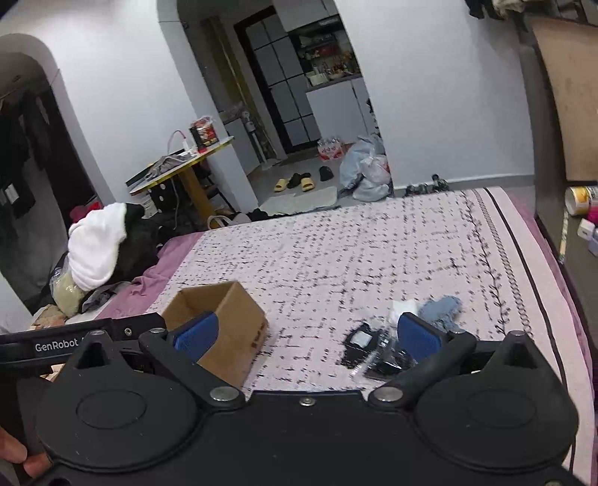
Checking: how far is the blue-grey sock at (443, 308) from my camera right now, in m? The distance between the lens and the blue-grey sock at (443, 308) is 0.341m.
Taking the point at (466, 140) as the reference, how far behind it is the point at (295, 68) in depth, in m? The point at (295, 68) sits deeper in the scene than the point at (466, 140), by 1.536m.
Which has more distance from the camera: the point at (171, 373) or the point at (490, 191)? Between the point at (490, 191) and the point at (171, 373), the one lying at greater depth is the point at (490, 191).
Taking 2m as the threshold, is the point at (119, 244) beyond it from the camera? No.
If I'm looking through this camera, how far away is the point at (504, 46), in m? The z-distance from the camera to the point at (504, 46) is 0.845m.
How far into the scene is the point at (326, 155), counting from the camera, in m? From the lens, the point at (326, 155) is about 2.640m away.
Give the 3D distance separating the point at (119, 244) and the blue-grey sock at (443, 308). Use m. From the point at (119, 244) to the blue-grey sock at (443, 308) it is 0.974m.
